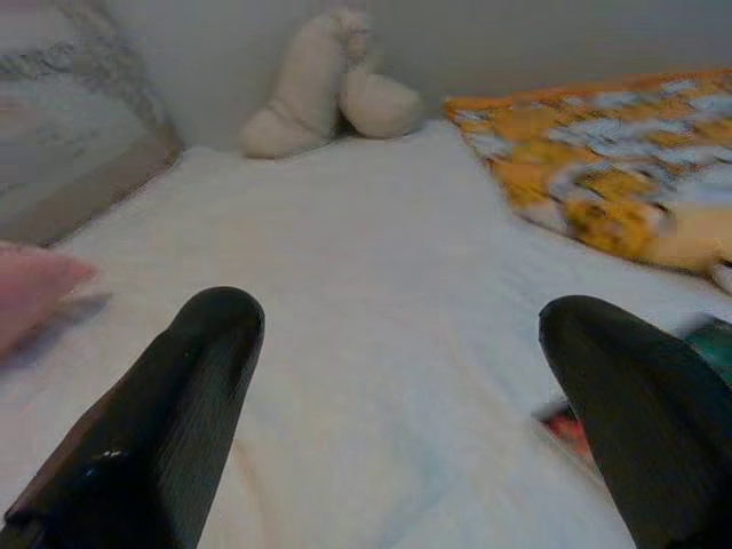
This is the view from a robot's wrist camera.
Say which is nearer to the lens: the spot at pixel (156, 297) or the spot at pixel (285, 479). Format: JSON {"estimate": "spot at pixel (285, 479)"}
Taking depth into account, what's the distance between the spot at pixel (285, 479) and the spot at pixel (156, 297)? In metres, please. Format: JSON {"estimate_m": 0.360}
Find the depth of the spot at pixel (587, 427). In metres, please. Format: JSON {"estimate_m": 0.089}
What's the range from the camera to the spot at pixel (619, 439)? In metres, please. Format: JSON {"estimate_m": 0.078}
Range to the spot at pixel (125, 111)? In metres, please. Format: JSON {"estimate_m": 1.085}
